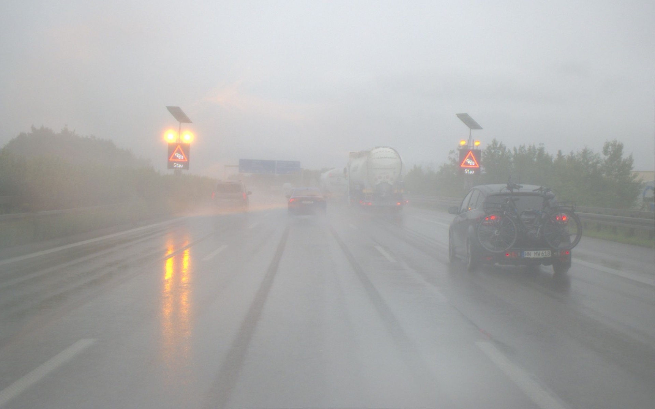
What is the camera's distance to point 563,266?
61.2 ft

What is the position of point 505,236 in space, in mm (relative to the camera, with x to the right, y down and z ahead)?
(2906, 582, 18825)

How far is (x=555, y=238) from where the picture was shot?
18713mm

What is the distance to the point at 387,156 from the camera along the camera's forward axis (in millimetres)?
64146

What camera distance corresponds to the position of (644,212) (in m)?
30.6

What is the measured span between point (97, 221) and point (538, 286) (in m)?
19.0

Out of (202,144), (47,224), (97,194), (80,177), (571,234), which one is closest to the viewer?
(571,234)

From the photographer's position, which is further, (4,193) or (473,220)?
(4,193)

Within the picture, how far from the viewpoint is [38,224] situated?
2810 centimetres

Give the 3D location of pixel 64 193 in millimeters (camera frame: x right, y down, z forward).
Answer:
(-7172, -184, 32108)

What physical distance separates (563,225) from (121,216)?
915 inches

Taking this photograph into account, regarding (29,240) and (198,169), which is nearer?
(29,240)

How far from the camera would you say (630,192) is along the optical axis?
3068cm

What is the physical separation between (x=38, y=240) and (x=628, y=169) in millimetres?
15149

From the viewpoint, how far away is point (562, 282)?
1891 cm

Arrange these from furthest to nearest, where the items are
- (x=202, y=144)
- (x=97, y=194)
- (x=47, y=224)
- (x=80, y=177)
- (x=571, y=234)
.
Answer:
1. (x=202, y=144)
2. (x=97, y=194)
3. (x=80, y=177)
4. (x=47, y=224)
5. (x=571, y=234)

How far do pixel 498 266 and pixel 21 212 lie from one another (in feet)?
44.7

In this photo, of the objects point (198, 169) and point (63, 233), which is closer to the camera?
point (63, 233)

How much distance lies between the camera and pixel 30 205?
1118 inches

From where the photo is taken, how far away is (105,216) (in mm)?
36277

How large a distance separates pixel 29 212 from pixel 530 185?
14035 mm

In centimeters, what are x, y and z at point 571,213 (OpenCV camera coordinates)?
(395, 21, 1872)

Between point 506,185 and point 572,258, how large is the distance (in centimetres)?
157
